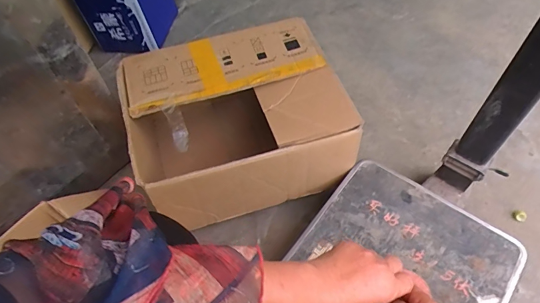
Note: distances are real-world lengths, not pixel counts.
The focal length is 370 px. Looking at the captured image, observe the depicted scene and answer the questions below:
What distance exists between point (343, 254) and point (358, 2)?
2.981ft

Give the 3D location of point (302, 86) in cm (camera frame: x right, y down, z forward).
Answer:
(6.0, -12.0, 69.2)

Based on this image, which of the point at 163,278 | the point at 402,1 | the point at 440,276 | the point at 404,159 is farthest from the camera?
the point at 402,1

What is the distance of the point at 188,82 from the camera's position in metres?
0.688

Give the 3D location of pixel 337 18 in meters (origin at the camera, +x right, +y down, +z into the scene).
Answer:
(0.193, -0.379, 1.063)

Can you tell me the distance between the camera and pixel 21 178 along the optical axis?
0.661 meters

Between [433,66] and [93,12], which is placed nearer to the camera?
[93,12]

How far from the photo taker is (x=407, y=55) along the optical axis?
3.214ft

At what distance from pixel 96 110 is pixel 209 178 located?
1.081ft

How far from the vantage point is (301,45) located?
28.62 inches

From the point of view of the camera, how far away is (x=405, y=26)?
1.029m

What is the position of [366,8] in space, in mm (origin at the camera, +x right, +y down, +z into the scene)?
(276, -409, 1072)

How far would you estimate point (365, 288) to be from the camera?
359mm

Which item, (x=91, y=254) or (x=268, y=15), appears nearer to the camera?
(x=91, y=254)

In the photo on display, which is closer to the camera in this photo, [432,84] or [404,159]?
[404,159]

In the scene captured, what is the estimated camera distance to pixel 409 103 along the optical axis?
2.957 feet

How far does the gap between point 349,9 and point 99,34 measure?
679mm

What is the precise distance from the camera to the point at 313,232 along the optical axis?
64.1 cm

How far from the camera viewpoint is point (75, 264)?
0.769 ft

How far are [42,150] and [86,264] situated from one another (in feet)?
1.708

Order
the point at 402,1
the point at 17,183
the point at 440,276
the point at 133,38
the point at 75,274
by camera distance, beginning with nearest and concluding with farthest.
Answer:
the point at 75,274 < the point at 440,276 < the point at 17,183 < the point at 133,38 < the point at 402,1

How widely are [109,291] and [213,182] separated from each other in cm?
37.3

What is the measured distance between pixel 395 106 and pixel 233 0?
1.825 feet
